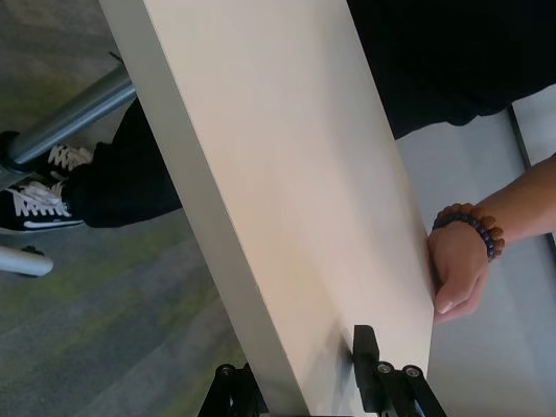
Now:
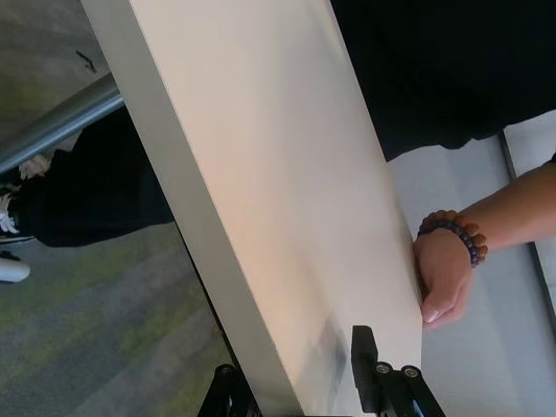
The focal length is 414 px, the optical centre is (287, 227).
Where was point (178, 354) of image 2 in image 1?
[210, 330]
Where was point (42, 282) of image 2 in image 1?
[89, 263]
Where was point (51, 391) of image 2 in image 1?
[102, 359]
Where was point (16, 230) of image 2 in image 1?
[68, 214]
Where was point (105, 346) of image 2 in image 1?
[145, 321]
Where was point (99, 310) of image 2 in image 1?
[140, 289]
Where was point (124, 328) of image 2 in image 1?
[162, 305]
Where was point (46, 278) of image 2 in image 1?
[93, 259]
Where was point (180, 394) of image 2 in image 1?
[213, 367]
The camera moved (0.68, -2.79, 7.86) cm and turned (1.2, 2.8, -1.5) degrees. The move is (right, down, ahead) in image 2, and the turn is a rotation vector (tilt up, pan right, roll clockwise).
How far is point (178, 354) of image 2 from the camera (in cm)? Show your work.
Match in image 1: (210, 330)
Lens distortion: small
Corrected for the turn = (210, 330) rotated by (-1.2, -2.8, 1.5) degrees = (186, 338)
Disparity in y = 338 - 354 = -16 px
Pixels from centre = 338 - 227 = 111 px
Depth = (focal length × move down - pixels from centre × move ahead) / disparity = (414 × (-2.79) - 111 × 7.86) / (-16) = (-1155.06 - 872.46) / (-16) = -2027.52 / (-16) = 126.7 cm
